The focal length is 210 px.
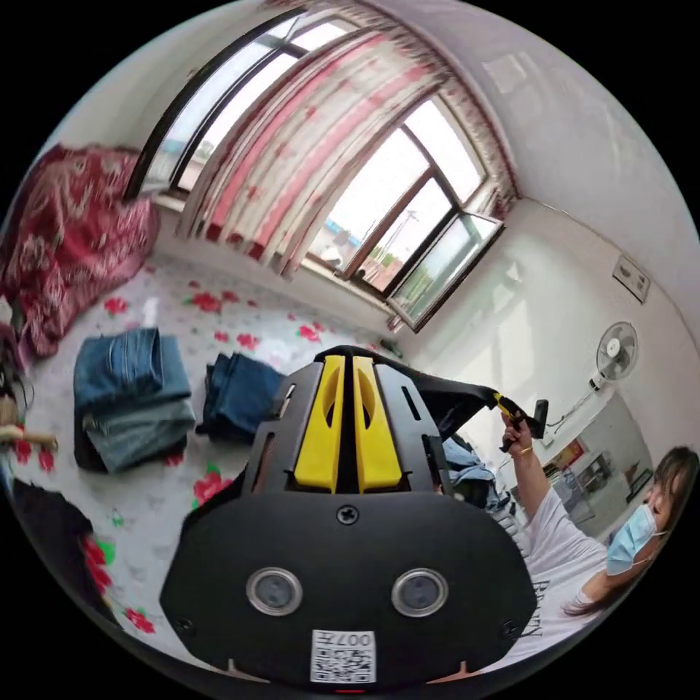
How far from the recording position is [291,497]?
0.169 feet

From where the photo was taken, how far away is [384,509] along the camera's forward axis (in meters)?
0.050

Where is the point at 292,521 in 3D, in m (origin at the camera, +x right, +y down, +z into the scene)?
(-0.017, 0.047, 0.046)

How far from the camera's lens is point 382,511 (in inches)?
1.94

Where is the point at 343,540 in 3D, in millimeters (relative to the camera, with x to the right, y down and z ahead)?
(-3, 50, 42)

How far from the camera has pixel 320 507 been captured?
0.164 feet

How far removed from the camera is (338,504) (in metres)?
0.051

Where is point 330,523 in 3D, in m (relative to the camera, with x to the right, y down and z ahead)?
(-0.006, 0.047, 0.046)

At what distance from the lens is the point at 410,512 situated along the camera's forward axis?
0.049 meters

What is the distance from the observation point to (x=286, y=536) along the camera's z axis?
0.042 m

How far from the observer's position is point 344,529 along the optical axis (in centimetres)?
4.5

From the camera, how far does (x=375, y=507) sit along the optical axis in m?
0.050
